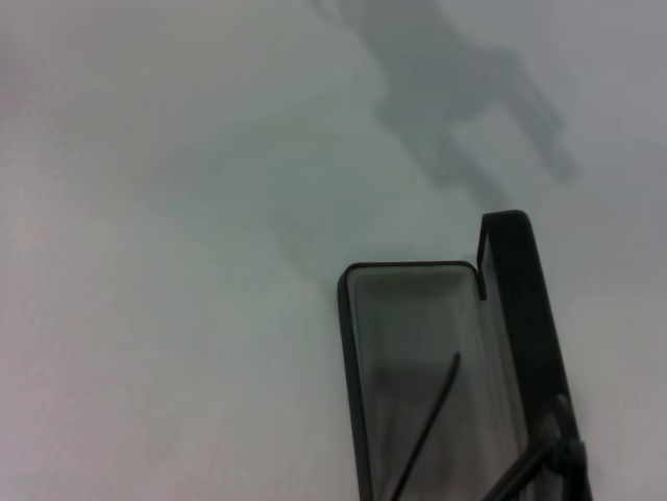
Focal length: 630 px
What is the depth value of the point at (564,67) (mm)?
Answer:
394 millimetres
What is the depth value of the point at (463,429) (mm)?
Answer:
276 millimetres
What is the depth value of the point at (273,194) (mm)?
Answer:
310 millimetres
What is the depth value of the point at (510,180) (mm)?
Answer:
348 millimetres
